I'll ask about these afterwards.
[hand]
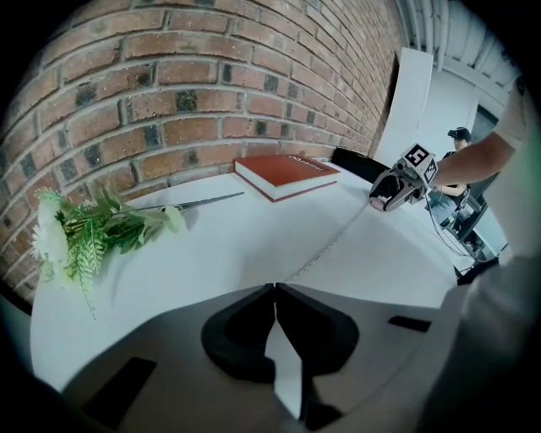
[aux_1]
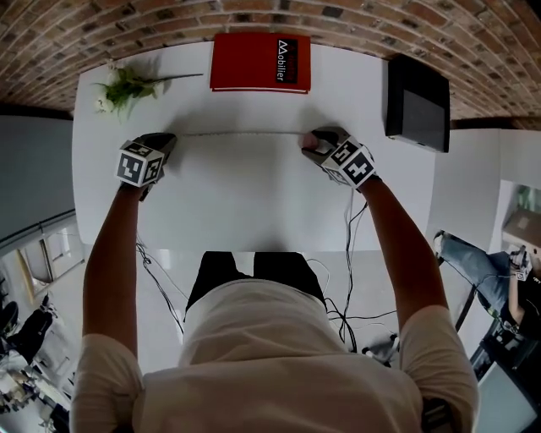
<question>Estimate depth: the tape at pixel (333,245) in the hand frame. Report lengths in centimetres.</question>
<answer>17.3 cm.</answer>
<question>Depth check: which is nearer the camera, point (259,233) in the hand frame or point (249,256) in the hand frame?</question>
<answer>Point (249,256) in the hand frame.</answer>
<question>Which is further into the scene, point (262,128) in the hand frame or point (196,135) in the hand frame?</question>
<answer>Point (262,128) in the hand frame.</answer>
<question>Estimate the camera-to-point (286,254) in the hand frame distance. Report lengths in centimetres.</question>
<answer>15.1 cm.</answer>
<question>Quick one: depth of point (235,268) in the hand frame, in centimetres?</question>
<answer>13.0 cm.</answer>
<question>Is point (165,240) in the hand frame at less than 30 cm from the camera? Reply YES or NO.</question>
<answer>YES.</answer>
